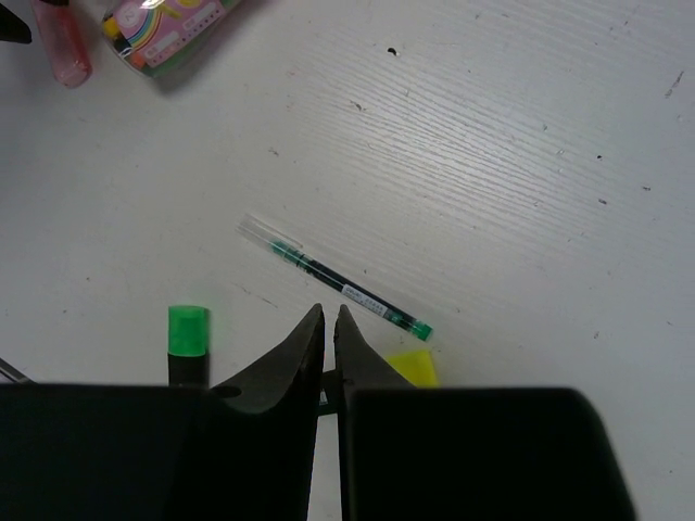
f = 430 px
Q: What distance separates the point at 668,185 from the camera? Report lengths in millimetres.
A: 222 millimetres
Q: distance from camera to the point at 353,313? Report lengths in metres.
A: 0.269 metres
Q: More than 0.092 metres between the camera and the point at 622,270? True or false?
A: true
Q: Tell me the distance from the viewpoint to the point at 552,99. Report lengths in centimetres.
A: 23.5 centimetres
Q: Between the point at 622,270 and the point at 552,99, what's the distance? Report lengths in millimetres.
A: 102 millimetres
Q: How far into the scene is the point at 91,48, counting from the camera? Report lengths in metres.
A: 0.313 metres
